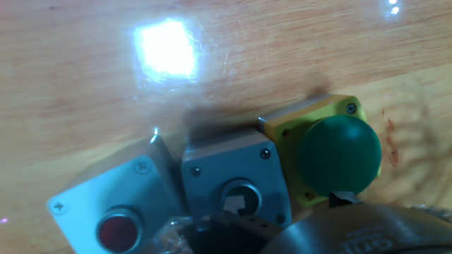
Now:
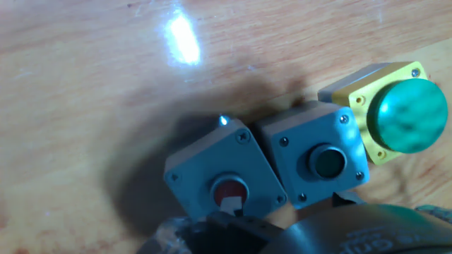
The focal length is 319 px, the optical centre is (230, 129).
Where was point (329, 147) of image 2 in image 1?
[243, 183]
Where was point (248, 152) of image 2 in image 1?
[148, 183]
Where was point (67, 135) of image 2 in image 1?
out of view
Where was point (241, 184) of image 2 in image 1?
[132, 219]
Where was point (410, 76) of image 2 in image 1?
[344, 112]
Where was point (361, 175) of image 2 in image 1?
[282, 217]
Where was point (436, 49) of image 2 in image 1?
[391, 83]
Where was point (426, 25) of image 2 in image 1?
[381, 57]
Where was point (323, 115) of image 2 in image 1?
[242, 147]
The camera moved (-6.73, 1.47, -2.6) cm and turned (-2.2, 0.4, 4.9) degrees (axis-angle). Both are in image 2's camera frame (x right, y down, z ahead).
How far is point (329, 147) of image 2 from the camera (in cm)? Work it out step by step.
Match in image 1: (243, 183)
Lens distortion: small
With the camera's turn undone = (243, 183) rotated by (2.2, -0.4, -4.9) degrees = (245, 169)
Disparity in x = 245 - 329 = -84 px
Pixels from centre = 245 - 230 = 15 px
Depth = (focal length × move right - pixels from centre × move ahead) / disparity = (319 × (-6.73) - 15 × (-2.6)) / (-84) = (-2146.87 - (-39)) / (-84) = -2107.87 / (-84) = 25.1 cm
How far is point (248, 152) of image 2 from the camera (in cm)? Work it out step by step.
Match in image 1: (148, 183)
Lens distortion: small
With the camera's turn undone = (148, 183) rotated by (2.2, -0.4, -4.9) degrees = (151, 177)
Disparity in x = 151 - 248 = -97 px
Pixels from centre = 151 - 230 = -79 px
Depth = (focal length × move right - pixels from centre × move ahead) / disparity = (319 × (-6.73) - (-79) × (-2.6)) / (-97) = (-2146.87 - 205.4) / (-97) = -2352.27 / (-97) = 24.3 cm
